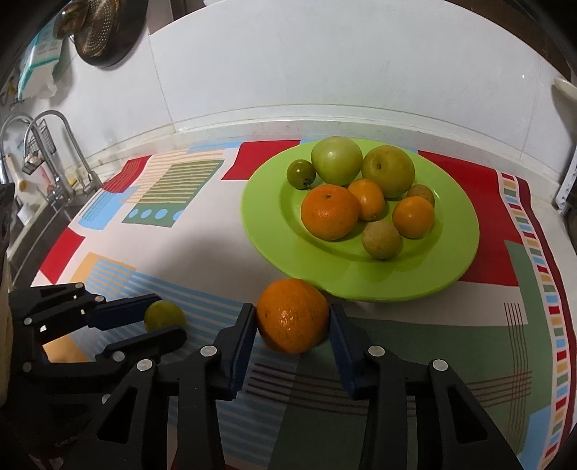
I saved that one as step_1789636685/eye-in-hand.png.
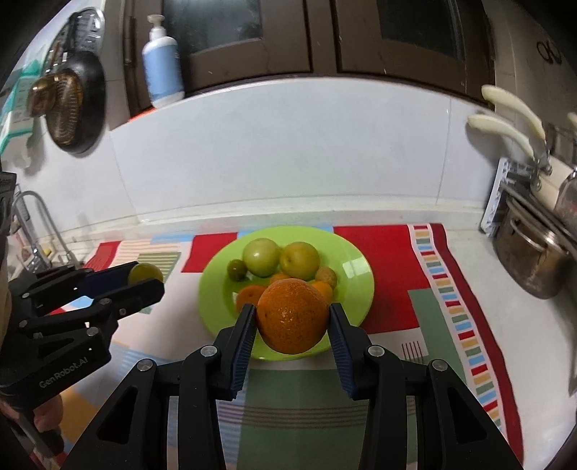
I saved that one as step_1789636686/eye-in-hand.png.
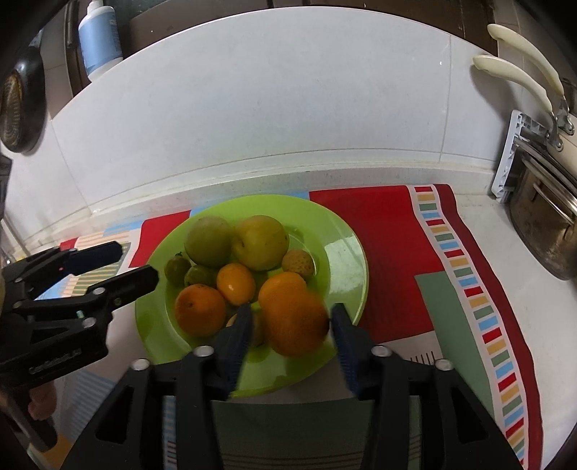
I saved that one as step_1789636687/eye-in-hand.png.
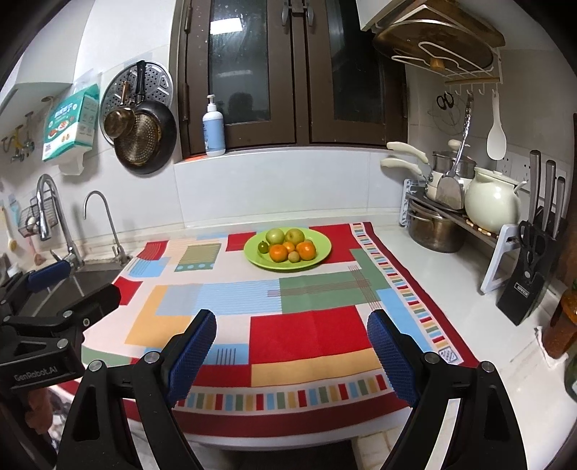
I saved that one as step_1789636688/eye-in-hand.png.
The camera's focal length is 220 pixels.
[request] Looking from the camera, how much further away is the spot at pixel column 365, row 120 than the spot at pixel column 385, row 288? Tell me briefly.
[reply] The spot at pixel column 365, row 120 sits 0.192m further back.
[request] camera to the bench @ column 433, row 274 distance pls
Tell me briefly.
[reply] Approximately 0.448m.
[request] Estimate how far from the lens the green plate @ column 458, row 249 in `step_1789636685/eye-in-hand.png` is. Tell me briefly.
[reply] 0.133m from the camera.
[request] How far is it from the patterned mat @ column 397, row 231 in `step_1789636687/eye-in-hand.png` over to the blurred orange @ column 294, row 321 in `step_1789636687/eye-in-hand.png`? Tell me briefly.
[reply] They're about 0.175m apart.
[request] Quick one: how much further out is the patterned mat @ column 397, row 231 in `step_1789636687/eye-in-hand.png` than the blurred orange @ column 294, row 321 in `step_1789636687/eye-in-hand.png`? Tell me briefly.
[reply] Just about 0.123m.
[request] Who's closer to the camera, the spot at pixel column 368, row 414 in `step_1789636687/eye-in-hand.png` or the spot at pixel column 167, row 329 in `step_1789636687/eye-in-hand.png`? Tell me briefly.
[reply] I'd say the spot at pixel column 368, row 414 in `step_1789636687/eye-in-hand.png`.
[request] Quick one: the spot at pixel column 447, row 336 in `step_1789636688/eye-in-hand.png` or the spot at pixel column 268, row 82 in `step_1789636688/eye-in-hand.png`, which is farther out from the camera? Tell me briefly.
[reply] The spot at pixel column 268, row 82 in `step_1789636688/eye-in-hand.png` is more distant.
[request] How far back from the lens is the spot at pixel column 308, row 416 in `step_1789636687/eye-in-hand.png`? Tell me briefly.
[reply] It's 0.117m away.
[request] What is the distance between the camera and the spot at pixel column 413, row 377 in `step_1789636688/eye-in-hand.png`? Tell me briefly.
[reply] Maybe 0.061m.
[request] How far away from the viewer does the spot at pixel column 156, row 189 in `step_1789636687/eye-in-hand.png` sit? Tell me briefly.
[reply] Maybe 0.267m.
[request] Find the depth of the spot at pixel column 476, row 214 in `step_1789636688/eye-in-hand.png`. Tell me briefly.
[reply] Close to 0.361m.
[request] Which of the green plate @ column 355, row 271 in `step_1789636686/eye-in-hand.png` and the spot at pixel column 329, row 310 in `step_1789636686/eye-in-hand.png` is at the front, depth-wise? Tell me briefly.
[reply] The spot at pixel column 329, row 310 in `step_1789636686/eye-in-hand.png` is nearer.
